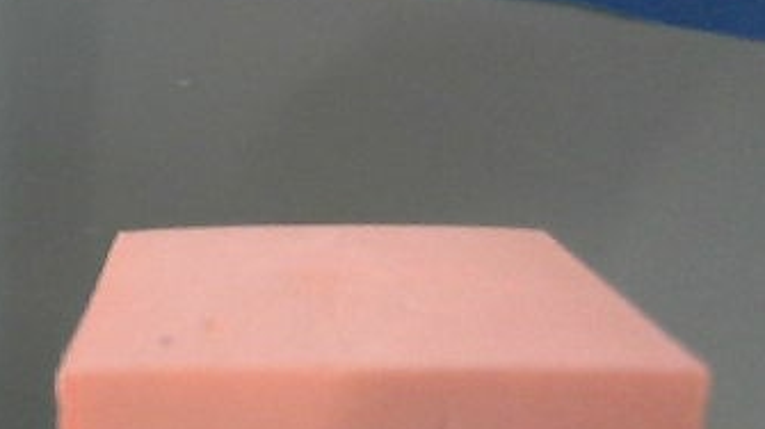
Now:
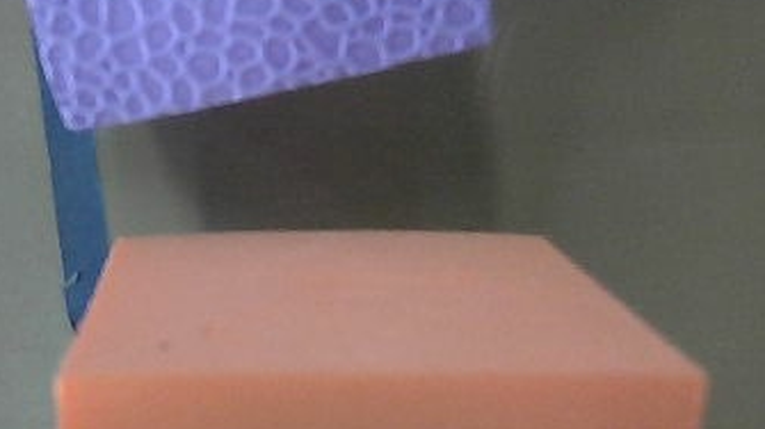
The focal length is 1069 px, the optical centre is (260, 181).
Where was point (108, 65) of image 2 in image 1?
out of view
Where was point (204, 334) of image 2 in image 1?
moved
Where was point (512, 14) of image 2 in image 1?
out of view
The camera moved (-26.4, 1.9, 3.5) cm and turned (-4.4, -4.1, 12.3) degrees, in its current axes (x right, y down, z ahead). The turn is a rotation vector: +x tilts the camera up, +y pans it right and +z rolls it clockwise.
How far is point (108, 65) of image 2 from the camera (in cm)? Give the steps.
Same point in image 1: out of view, so can't triangulate
Depth ≈ 13.8 cm
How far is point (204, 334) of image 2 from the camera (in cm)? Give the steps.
Same point in image 1: it moved, so can't triangulate
Depth ≈ 11.6 cm
